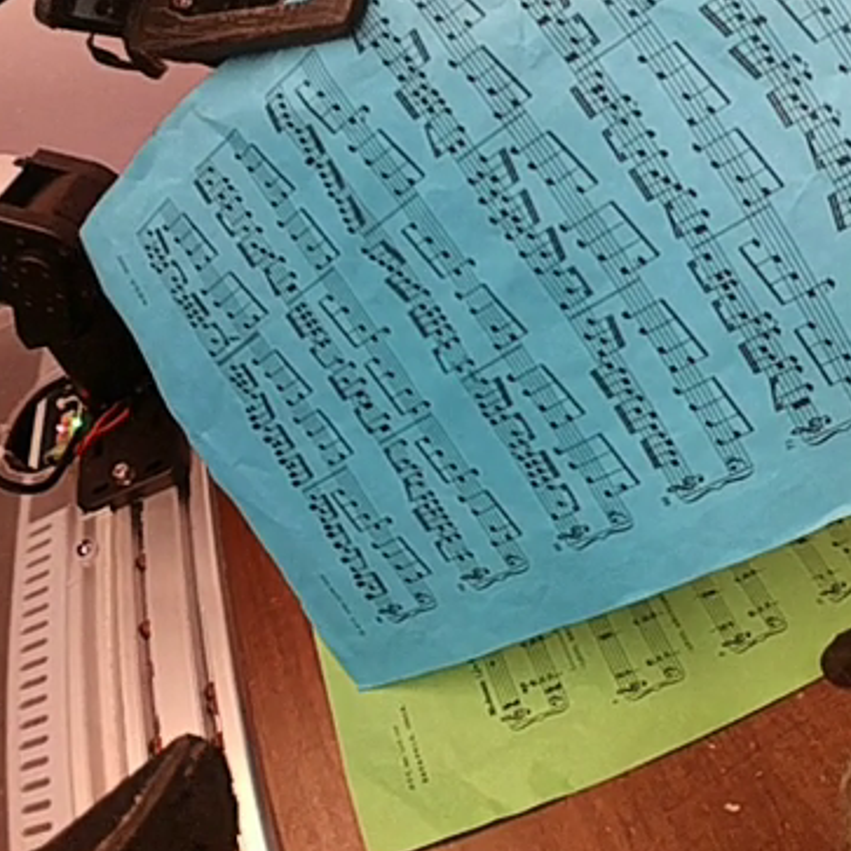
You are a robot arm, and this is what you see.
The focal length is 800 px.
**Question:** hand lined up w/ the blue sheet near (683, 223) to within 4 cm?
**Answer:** no

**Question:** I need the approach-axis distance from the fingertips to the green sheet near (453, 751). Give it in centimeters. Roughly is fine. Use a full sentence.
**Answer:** In the gripper's forward direction, the gap from the tips to the green sheet near (453, 751) measures 12 cm.

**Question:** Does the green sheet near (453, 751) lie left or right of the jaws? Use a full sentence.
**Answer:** To bring the tool in line with the green sheet near (453, 751), nudge it left.

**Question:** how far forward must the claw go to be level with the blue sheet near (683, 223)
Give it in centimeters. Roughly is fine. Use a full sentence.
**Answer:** Moving straight along its axis, the tool tip reaches the level of the blue sheet near (683, 223) after 13 cm.

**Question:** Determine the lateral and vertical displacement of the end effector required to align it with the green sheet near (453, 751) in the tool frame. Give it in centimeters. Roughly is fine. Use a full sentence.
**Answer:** To line the gripper up with the green sheet near (453, 751) in its own frame, it should move 3 cm left and 15 cm down.

